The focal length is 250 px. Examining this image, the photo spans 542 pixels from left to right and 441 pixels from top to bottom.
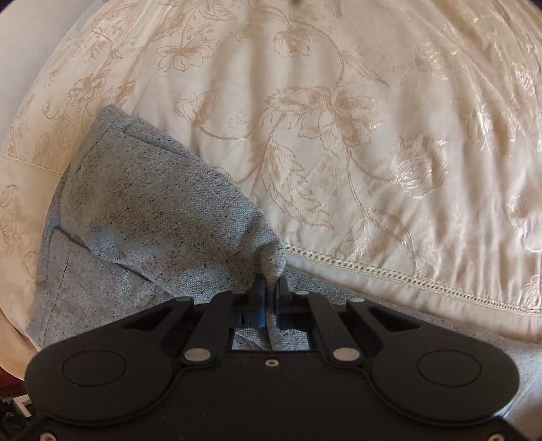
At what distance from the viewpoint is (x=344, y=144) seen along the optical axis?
0.180 meters

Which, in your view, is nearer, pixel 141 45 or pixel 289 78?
pixel 289 78

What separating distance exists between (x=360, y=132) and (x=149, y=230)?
0.171 meters

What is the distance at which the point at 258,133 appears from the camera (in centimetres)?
18.7

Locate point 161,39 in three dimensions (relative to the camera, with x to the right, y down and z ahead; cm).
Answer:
(-14.1, -22.6, 23.0)

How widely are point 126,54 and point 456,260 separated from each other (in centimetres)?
42.7

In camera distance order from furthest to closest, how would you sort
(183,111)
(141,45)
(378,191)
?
(141,45) → (183,111) → (378,191)

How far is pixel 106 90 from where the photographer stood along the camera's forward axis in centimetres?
22.5

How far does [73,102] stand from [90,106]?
5.6 centimetres

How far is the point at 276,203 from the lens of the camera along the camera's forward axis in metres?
0.178

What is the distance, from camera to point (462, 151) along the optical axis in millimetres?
167

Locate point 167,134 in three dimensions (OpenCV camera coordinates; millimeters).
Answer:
(-86, -70, 183)

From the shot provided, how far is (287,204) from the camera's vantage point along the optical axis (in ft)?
0.578

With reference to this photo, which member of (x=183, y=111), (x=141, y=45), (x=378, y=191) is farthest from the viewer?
(x=141, y=45)

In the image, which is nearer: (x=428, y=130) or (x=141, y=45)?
(x=428, y=130)

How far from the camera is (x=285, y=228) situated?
6.90 inches

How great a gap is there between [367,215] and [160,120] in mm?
195

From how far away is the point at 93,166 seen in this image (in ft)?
0.582

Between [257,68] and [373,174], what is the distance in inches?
5.51

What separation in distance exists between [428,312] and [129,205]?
9.32 inches

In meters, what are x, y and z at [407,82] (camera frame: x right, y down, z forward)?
(0.123, -0.127, 0.182)

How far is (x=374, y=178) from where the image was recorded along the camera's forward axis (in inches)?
6.78
